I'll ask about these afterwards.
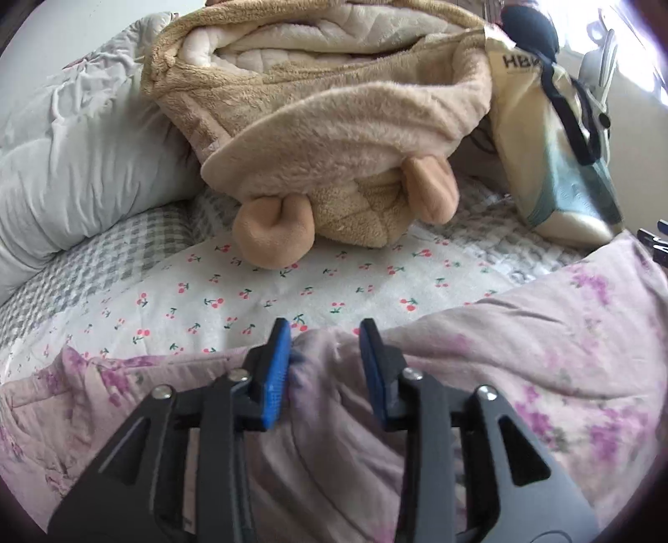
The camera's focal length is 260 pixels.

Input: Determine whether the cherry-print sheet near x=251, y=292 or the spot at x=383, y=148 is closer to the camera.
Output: the spot at x=383, y=148
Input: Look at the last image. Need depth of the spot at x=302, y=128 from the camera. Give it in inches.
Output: 6.9 in
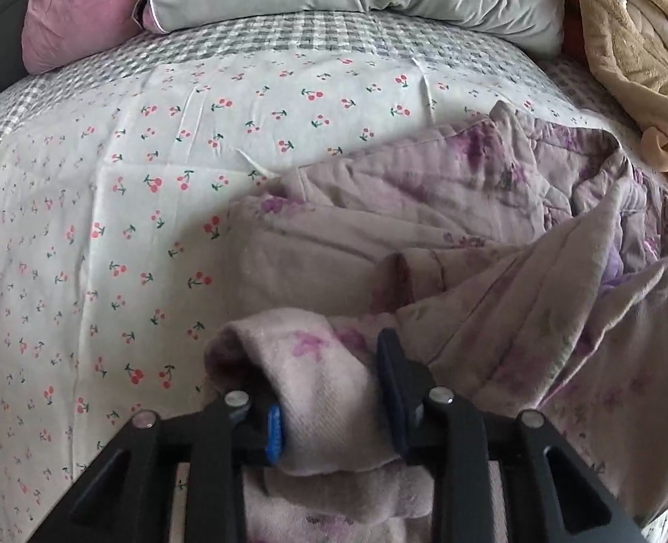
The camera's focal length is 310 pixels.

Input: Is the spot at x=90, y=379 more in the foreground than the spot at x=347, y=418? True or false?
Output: false
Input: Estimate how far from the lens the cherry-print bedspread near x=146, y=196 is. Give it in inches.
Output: 8.4 in
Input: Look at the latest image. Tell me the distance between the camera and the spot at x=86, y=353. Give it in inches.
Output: 7.4 in
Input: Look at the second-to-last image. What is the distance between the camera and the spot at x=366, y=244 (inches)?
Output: 9.1 in
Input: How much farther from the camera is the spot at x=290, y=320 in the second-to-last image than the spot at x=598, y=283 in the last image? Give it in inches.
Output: 3.9 in
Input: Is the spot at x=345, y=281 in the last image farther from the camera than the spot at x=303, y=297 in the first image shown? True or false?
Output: false
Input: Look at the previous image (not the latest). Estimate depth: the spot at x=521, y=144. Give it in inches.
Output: 9.1 in
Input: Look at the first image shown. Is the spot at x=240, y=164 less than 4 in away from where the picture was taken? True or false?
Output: false
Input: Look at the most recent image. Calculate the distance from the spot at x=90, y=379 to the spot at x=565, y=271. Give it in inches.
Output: 12.2 in
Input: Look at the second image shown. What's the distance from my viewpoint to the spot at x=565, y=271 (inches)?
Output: 3.9 in
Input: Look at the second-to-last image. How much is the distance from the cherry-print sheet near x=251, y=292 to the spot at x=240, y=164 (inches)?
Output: 4.7 in
